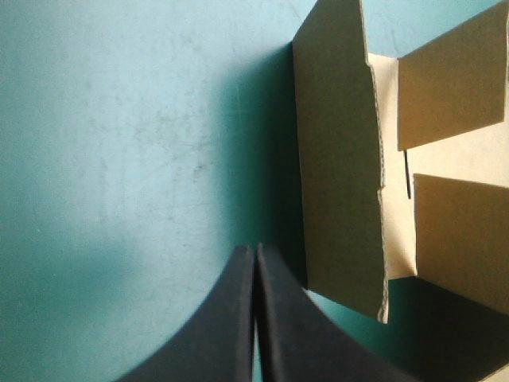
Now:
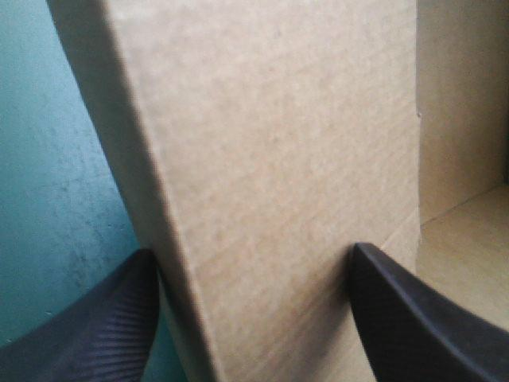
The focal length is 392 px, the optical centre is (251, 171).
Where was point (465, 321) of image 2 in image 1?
on the gripper
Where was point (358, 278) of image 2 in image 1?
on the gripper
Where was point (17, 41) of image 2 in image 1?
out of view
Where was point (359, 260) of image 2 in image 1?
on the gripper
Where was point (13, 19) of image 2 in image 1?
out of view
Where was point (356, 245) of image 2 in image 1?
on the gripper
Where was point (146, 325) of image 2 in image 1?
on the gripper
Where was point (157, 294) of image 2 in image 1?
on the gripper
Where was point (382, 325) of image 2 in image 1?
on the gripper
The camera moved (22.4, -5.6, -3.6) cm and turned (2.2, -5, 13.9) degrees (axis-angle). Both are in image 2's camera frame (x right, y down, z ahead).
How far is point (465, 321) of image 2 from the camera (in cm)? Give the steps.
In image 1: it moves with the camera, so can't triangulate
Depth ~ 7.6 cm
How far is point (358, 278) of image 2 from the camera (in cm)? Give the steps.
In image 1: it moves with the camera, so can't triangulate
Depth ~ 11.0 cm
